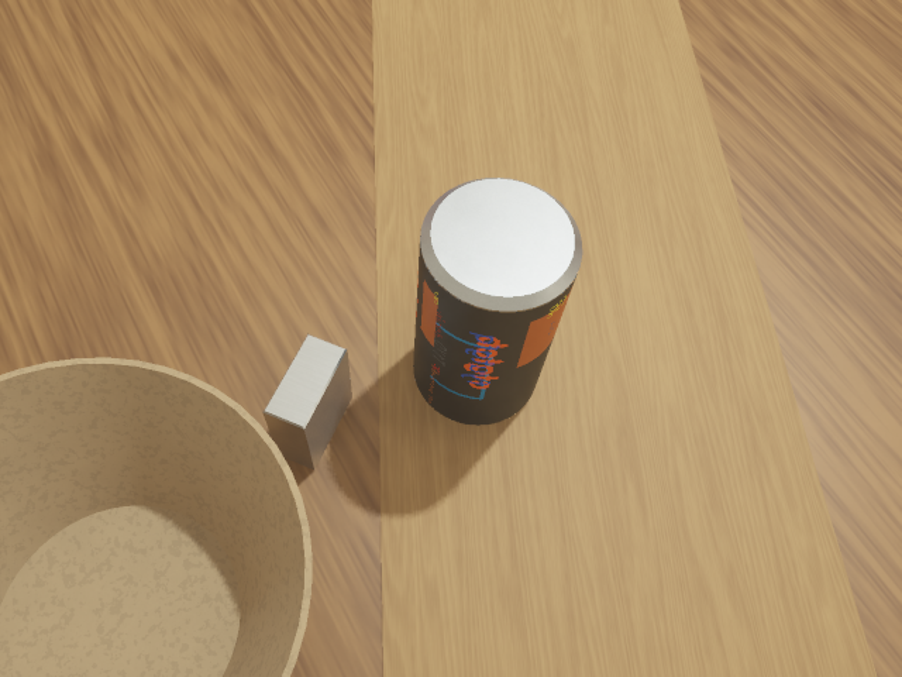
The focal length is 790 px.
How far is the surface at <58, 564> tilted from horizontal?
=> 0 deg
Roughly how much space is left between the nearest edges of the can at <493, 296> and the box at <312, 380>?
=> 3.3 centimetres
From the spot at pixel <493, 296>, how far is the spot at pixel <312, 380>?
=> 10.1 centimetres
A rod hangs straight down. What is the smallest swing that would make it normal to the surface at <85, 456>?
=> 65 deg
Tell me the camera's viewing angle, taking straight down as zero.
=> 29 deg
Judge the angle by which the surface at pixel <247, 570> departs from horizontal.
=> 65 deg
